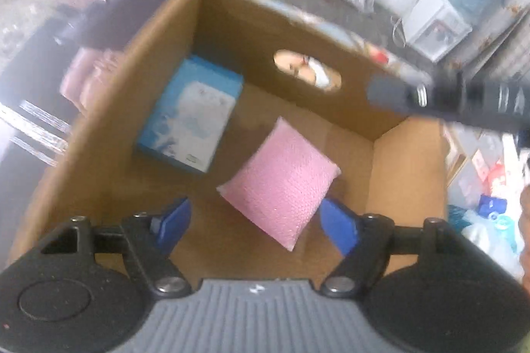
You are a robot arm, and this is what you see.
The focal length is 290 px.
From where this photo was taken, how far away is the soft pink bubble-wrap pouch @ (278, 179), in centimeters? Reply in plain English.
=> From where the picture was taken, the soft pink bubble-wrap pouch @ (278, 179) is about 27.4 centimeters away.
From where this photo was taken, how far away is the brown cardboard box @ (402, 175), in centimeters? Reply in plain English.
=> From where the picture was taken, the brown cardboard box @ (402, 175) is about 28.1 centimeters away.
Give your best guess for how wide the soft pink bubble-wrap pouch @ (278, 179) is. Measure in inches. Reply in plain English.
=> To grasp the soft pink bubble-wrap pouch @ (278, 179), the gripper must open about 3.3 inches.
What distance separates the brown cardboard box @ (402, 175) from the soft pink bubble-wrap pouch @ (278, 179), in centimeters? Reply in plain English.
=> Measured in 3D, the distance from the brown cardboard box @ (402, 175) to the soft pink bubble-wrap pouch @ (278, 179) is 13.8 centimeters.
